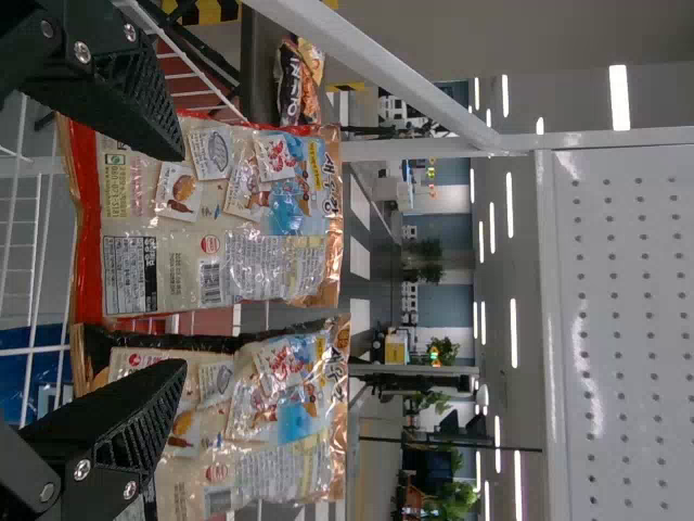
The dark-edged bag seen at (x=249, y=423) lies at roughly 12.7 in from the camera.
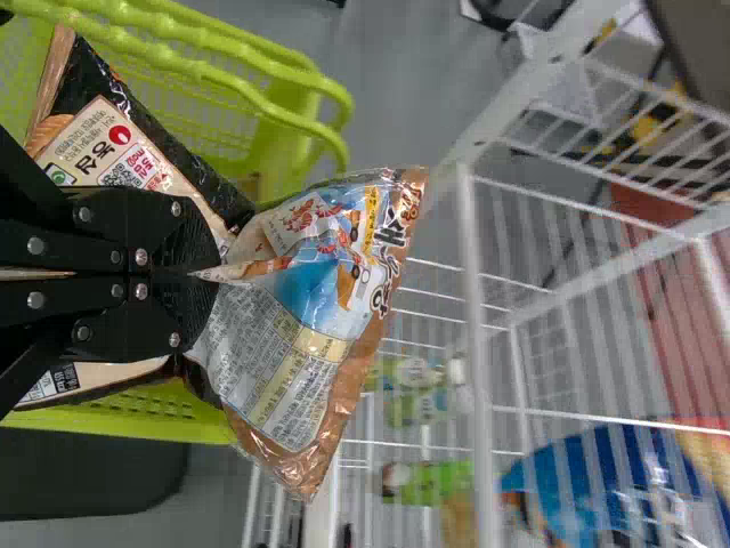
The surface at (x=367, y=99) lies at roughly 67.8 in from the camera.
